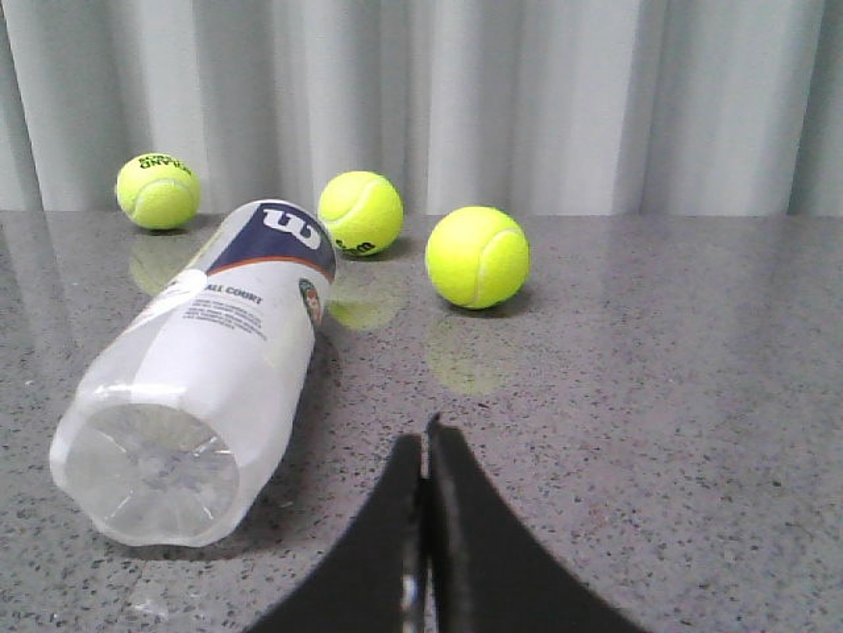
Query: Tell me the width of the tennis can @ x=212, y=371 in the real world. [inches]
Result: 2.8 inches
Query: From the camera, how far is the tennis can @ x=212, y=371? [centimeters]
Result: 22.1 centimeters
